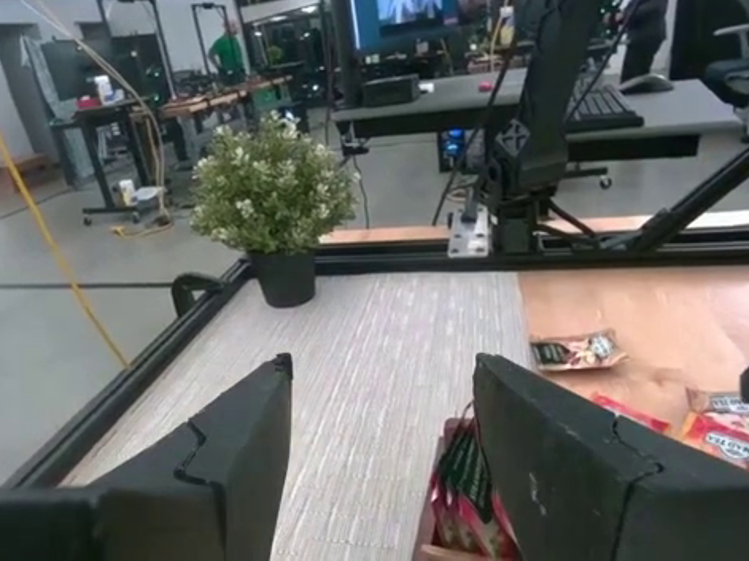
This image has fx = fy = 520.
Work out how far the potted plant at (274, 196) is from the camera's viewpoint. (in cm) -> approx. 53.1 cm
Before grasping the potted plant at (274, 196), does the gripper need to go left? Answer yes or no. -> yes
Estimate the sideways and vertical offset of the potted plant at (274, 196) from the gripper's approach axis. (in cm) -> left by 6.9 cm, down by 4.5 cm
